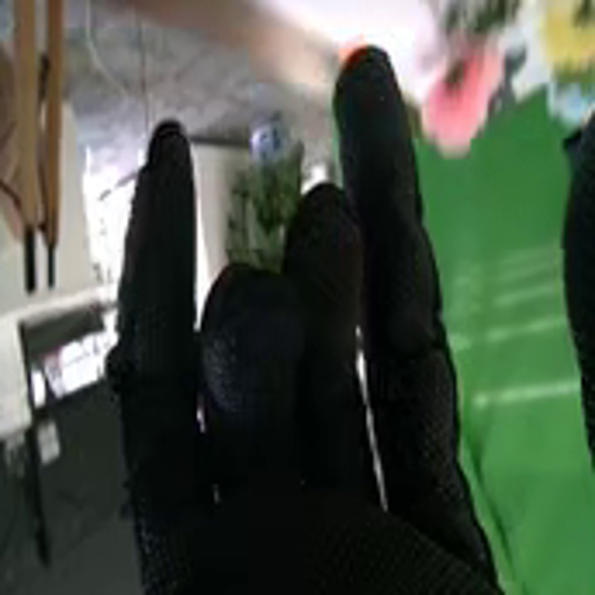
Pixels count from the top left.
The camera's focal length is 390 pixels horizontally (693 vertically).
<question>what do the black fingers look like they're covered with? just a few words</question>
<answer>black textured fabric, like a knit glove</answer>
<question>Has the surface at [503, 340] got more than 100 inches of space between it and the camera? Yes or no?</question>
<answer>No</answer>
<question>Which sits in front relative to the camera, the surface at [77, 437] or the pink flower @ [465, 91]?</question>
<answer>The pink flower @ [465, 91]</answer>
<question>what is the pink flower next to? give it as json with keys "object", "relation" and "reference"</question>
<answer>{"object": "pink flower", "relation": "next to", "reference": "green surface"}</answer>
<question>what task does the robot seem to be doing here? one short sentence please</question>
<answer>it's hard to tell for sure, but it may be handling or arranging flowers near a green surface.</answer>
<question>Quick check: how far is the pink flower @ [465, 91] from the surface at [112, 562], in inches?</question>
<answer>Approximately 27.7 inches</answer>
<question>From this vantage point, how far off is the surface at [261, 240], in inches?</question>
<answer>Approximately 111.3 inches</answer>
